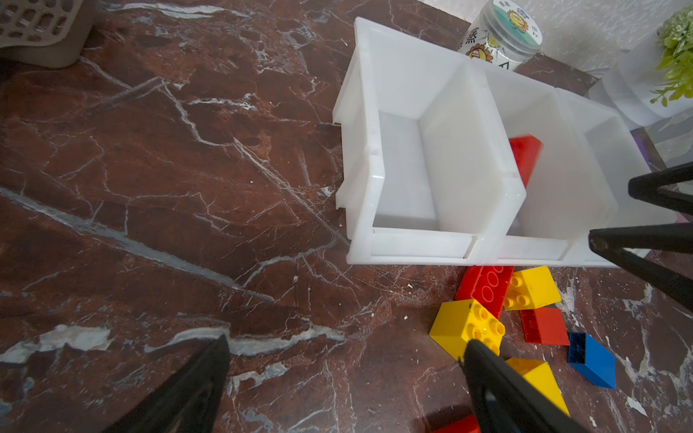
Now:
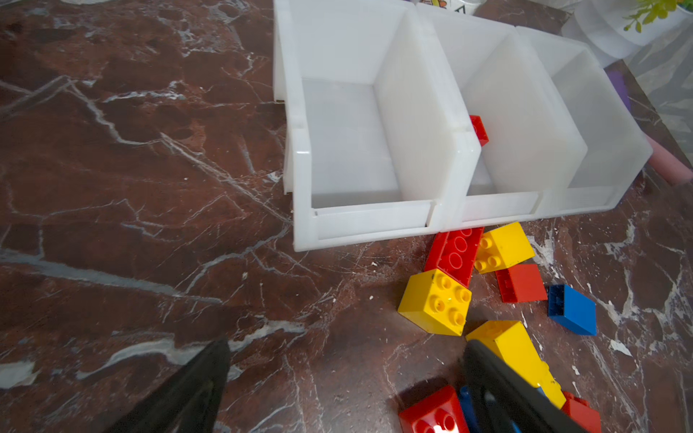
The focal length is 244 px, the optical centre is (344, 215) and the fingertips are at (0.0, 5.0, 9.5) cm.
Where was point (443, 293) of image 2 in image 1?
[479, 323]
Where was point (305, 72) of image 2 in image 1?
[378, 106]
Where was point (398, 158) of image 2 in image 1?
[438, 190]
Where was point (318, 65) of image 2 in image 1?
[382, 98]
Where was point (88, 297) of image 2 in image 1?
[160, 277]
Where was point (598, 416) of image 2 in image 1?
out of view
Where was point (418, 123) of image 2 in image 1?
[465, 162]
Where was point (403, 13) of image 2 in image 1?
[460, 64]
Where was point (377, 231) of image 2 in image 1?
[420, 256]
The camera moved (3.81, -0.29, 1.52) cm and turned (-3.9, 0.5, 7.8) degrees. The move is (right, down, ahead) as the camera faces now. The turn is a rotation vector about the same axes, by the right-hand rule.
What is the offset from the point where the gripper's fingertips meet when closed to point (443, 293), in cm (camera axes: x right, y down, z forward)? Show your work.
Match in image 1: (479, 323)
Lens distortion: small
With the camera's turn undone = (479, 323) rotated by (3.9, -0.5, -7.8) degrees = (485, 285)
Parallax in x = 485 − 443 = 42 px
Pixels from centre = 485 − 344 = 141 px
Depth = (focal length × move right − pixels from centre × move ahead) / parallax = (244 × 3.81 − 141 × 1.52) / 42 = (929.64 − 214.32) / 42 = 715.32 / 42 = 17.0 cm
Right of the camera ≈ 6.9 cm
Down from the camera ≈ 5.1 cm
Offset = (right, down, depth) − fingertips = (6.9, 5.1, 17.0) − (0.0, 5.0, 9.5) = (6.9, 0.1, 7.5) cm
Would the fingertips close on that exact spot? no
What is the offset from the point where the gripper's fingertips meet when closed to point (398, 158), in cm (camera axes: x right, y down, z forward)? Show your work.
Match in image 1: (438, 190)
Lens distortion: small
With the camera's turn undone = (438, 190) rotated by (3.9, -0.5, -7.8) degrees = (431, 161)
Parallax in x = 431 − 398 = 33 px
Pixels from centre = 431 − 344 = 87 px
Depth = (focal length × move right − pixels from centre × move ahead) / parallax = (244 × 3.81 − 87 × 1.52) / 33 = (929.64 − 132.24) / 33 = 797.4 / 33 = 24.2 cm
Right of the camera ≈ 5.3 cm
Down from the camera ≈ -5.3 cm
Offset = (right, down, depth) − fingertips = (5.3, -5.3, 24.2) − (0.0, 5.0, 9.5) = (5.3, -10.3, 14.7) cm
Would the fingertips close on that exact spot? no
